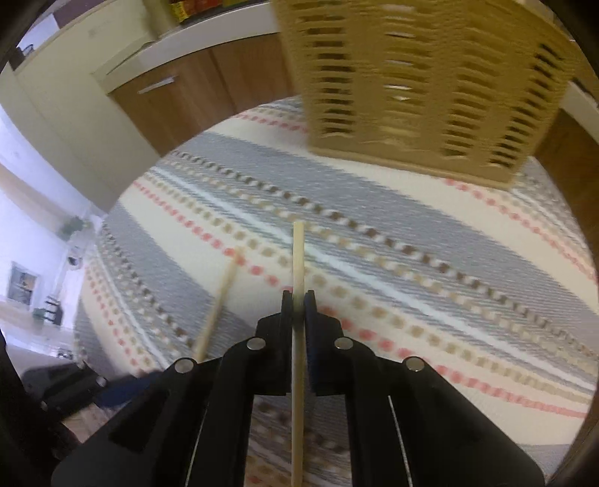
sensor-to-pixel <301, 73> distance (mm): 113
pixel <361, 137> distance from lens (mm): 145
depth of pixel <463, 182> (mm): 139
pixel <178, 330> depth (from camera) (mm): 140
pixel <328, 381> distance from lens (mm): 64
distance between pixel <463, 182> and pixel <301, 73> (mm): 139
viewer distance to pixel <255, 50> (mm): 252
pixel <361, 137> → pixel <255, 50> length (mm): 267
